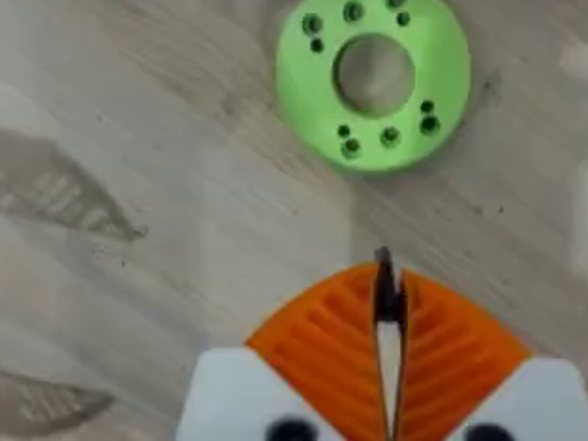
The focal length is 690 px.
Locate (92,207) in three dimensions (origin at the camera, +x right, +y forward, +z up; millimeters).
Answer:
(-104, 373, 7)

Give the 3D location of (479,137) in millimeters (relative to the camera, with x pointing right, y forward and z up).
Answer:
(92, 335, 41)

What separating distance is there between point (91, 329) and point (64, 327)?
0.015 m

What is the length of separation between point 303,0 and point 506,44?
9.7 cm

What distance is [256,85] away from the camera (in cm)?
34.1

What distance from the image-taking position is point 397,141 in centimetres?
32.3

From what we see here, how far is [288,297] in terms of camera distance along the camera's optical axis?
0.377 m

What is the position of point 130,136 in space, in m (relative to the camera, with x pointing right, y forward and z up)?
(-0.081, 0.358, 0.042)

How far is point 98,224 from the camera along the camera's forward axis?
376mm

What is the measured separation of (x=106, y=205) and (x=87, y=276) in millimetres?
44

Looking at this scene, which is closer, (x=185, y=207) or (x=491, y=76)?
(x=491, y=76)

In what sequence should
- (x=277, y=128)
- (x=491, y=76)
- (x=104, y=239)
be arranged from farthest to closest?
(x=104, y=239) → (x=277, y=128) → (x=491, y=76)

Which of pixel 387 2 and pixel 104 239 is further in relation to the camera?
pixel 104 239

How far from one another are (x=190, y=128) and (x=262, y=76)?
0.045 meters

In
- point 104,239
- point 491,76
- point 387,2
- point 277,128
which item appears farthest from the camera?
point 104,239

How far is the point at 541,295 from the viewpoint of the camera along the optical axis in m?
0.358

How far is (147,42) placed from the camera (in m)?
0.341

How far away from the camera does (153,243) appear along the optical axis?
0.376 meters

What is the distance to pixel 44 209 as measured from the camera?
0.377 m

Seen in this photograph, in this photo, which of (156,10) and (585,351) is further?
(585,351)

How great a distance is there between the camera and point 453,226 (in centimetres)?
35.2

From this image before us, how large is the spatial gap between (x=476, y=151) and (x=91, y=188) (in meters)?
0.198

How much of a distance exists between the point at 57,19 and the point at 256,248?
0.477 ft
